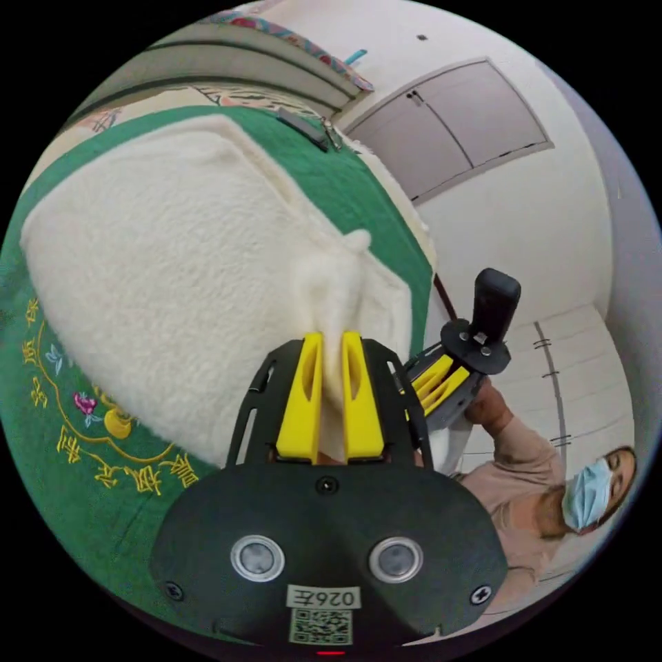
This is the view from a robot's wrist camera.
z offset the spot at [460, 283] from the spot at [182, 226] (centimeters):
184.6
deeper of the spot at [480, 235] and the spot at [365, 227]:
spot at [480, 235]
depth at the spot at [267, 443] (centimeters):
6.3
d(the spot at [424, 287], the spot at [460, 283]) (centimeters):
195.3
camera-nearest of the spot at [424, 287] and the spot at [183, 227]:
spot at [183, 227]
